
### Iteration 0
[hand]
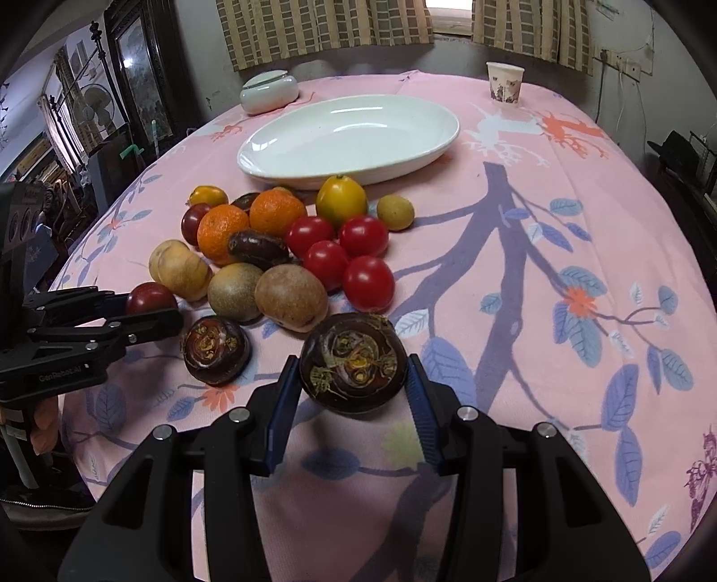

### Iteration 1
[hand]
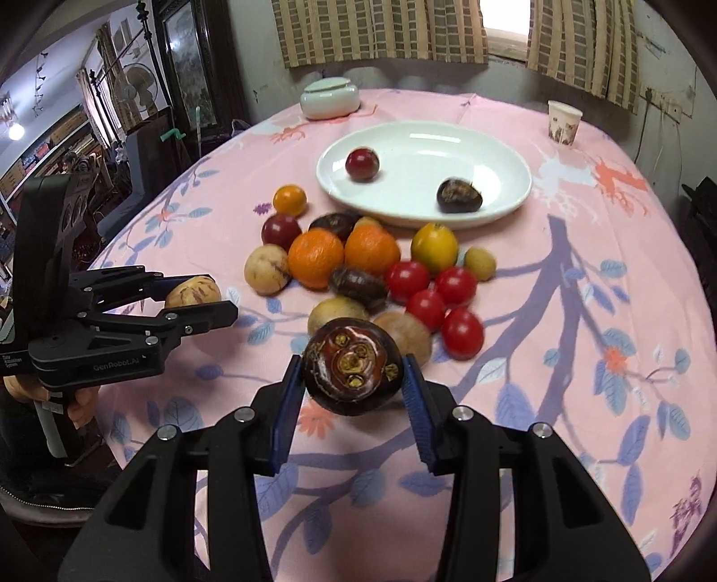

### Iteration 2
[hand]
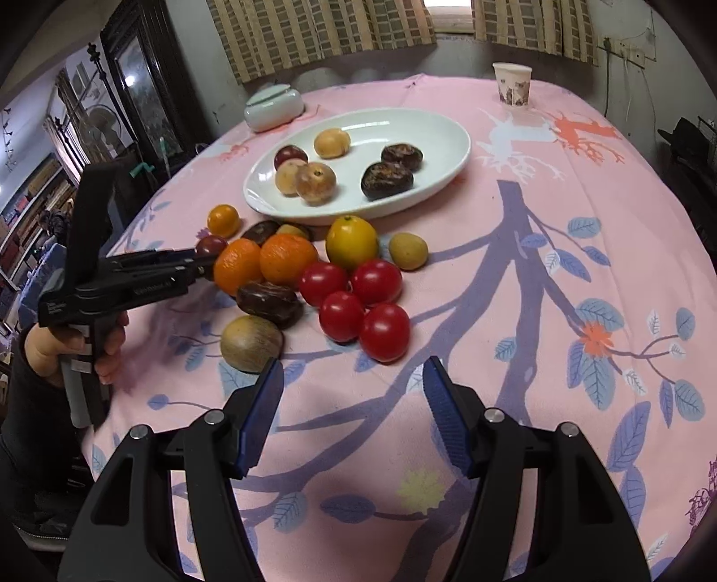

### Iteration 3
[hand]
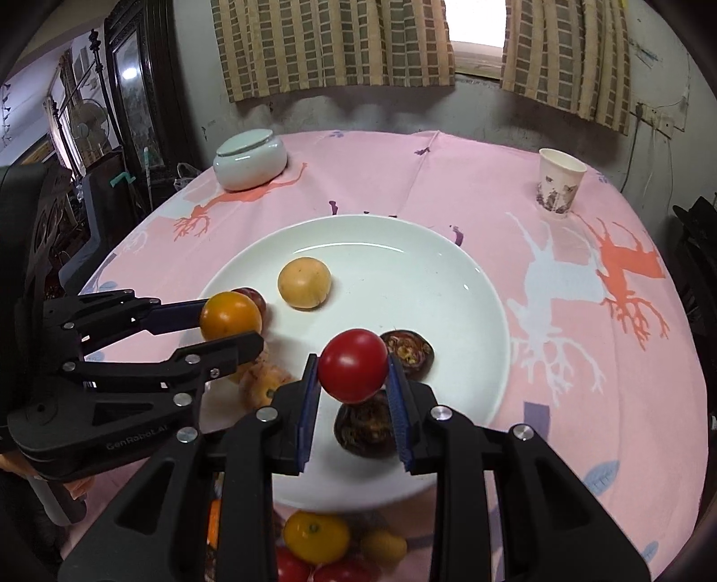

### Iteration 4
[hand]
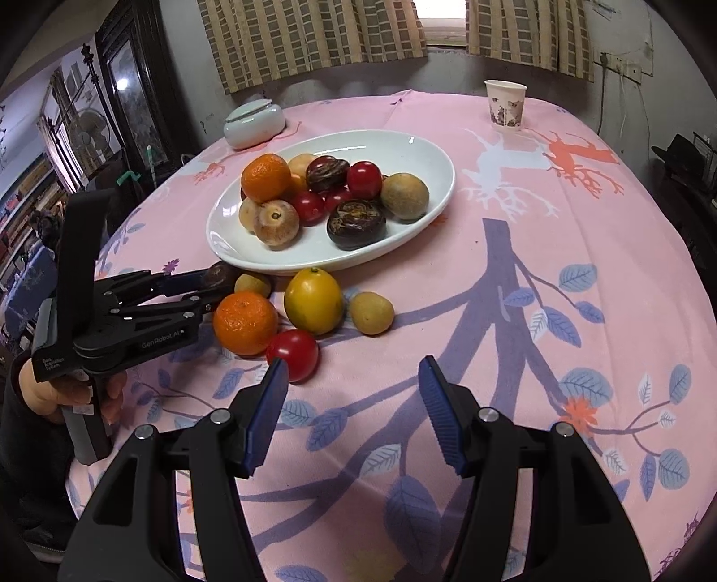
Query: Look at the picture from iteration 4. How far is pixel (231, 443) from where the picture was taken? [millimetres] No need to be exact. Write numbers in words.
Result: Sixty-seven millimetres.
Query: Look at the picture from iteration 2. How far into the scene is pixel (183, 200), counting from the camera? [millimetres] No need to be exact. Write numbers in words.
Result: Three hundred ninety-one millimetres.
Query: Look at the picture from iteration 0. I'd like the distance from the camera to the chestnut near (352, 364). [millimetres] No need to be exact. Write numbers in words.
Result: One hundred five millimetres.
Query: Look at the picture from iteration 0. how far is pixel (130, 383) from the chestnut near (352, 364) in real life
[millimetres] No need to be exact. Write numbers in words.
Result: One hundred seventy-four millimetres.
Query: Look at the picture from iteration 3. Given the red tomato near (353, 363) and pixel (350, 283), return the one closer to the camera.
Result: The red tomato near (353, 363).
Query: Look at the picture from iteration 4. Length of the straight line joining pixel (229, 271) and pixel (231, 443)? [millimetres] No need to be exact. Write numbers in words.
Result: One hundred seventy-seven millimetres.
